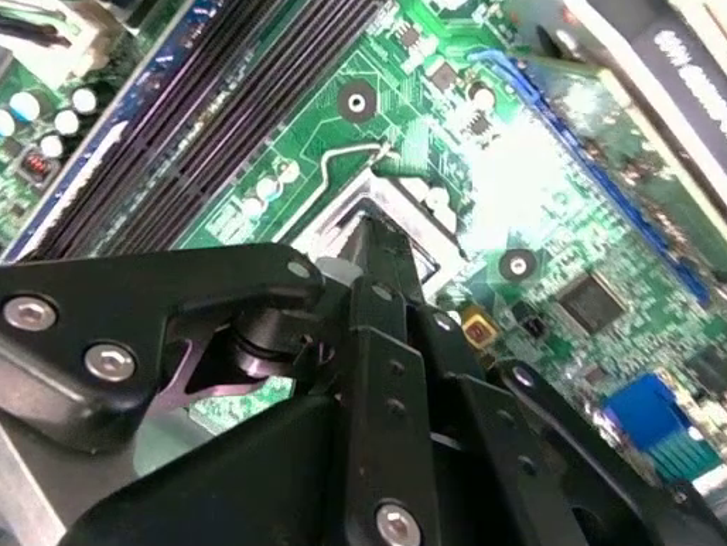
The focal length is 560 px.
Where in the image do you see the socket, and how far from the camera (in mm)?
[365,187], 172 mm

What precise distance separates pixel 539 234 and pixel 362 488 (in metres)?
0.14

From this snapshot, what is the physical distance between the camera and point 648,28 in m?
0.10

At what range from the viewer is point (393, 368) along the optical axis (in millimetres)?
92

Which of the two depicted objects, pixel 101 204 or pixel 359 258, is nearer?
pixel 359 258

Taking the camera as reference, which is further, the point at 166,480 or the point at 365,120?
the point at 365,120

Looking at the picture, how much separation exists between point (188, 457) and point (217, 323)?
0.112 ft

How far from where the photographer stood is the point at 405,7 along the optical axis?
0.508 feet

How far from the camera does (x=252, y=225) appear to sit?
0.18 metres

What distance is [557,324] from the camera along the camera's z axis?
0.20 meters

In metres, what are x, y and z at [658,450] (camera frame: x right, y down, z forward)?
(0.096, 0.058, 0.185)

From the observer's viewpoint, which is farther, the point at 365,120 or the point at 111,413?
the point at 365,120

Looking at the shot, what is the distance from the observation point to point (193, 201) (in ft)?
0.57

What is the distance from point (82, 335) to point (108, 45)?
110 millimetres

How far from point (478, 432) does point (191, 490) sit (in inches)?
1.83

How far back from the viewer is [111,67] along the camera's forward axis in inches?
6.16

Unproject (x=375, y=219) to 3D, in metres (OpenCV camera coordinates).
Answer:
(0.003, -0.015, 0.163)

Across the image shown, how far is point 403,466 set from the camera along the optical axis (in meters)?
0.07
